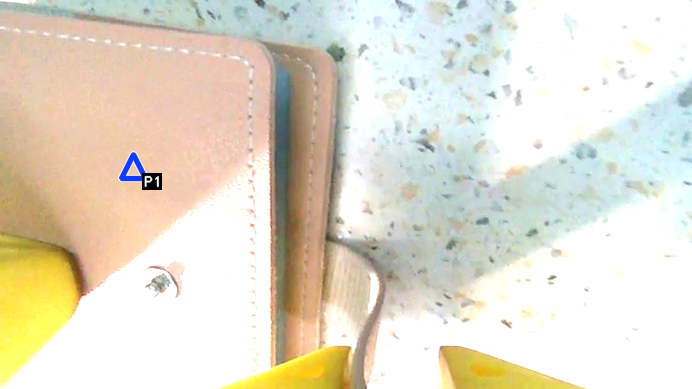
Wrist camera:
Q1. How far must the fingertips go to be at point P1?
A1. 6.5 cm

